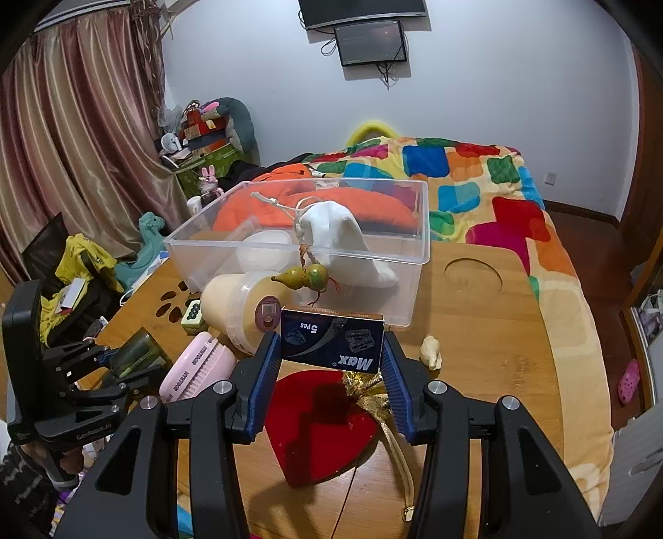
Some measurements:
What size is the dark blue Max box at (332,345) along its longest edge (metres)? 0.05 metres.
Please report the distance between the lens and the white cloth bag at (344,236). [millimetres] 175 millimetres.
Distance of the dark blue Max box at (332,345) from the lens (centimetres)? 11 centimetres.
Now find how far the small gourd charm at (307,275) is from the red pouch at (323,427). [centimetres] 10 centimetres.
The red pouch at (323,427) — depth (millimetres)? 138 millimetres.
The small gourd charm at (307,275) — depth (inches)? 7 inches.
